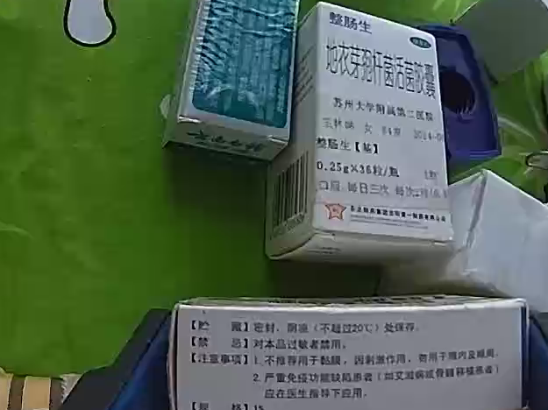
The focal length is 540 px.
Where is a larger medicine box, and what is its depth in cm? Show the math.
Pixel: (372, 129)
Endpoints: (292, 131), (445, 134)
Size in the image = sqrt((445 - 292)^2 + (134 - 131)^2) = 153 px
Real size ≈ 4.4 cm
Distance from the camera = focal length * real size / size in the image = 540 * 4.4 / 153 = 15.5 cm
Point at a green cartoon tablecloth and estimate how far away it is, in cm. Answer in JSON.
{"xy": [8, 59], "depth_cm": 13.9}
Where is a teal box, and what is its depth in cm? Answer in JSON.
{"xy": [240, 54], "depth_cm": 14.4}
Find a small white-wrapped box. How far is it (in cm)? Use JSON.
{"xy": [494, 238], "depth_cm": 14.4}
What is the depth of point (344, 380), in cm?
9.8
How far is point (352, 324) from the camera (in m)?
0.101
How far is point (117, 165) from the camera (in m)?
0.147
